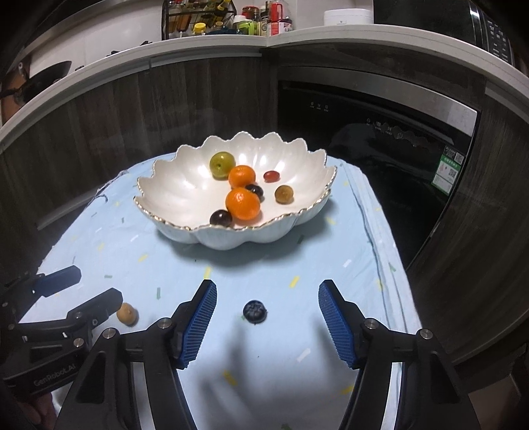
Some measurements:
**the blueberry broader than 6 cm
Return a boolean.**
False

